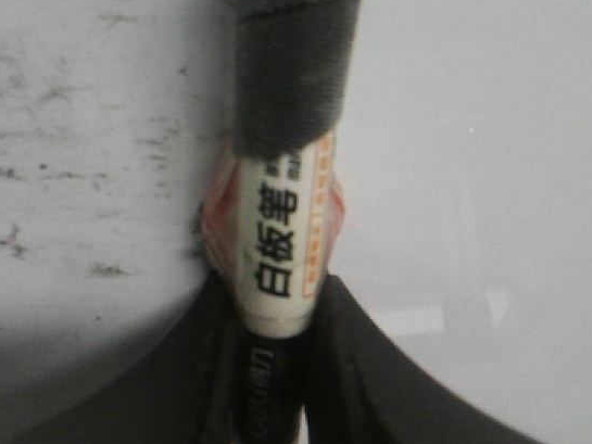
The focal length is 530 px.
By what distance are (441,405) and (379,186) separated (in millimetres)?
60

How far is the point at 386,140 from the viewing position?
0.12 m

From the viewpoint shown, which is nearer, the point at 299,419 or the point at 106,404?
the point at 106,404

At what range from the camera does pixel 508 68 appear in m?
0.12

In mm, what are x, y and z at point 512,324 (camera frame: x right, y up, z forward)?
(58, -27, 149)

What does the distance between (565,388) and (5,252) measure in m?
0.15

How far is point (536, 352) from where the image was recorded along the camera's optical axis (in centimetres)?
15.5

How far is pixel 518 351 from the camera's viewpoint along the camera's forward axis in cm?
15.4

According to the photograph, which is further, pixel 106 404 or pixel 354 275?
pixel 354 275

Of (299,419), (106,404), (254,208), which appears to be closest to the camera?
(106,404)

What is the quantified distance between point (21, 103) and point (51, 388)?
0.235ft

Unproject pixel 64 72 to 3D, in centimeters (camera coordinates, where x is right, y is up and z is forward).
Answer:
(-4.6, 3.0, 10.3)

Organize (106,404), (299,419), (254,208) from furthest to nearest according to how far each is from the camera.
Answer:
1. (299,419)
2. (254,208)
3. (106,404)

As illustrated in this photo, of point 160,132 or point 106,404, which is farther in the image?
point 160,132

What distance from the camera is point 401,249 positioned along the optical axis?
134mm

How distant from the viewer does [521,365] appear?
0.16 meters

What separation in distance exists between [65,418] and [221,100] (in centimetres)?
6.8

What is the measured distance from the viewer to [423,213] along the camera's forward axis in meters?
0.13

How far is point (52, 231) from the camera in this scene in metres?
0.12

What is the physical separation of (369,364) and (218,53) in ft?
0.22

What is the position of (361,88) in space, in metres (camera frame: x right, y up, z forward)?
(0.014, 0.029, 0.115)

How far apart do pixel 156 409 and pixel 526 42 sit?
0.339ft

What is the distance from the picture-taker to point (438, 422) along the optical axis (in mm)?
70
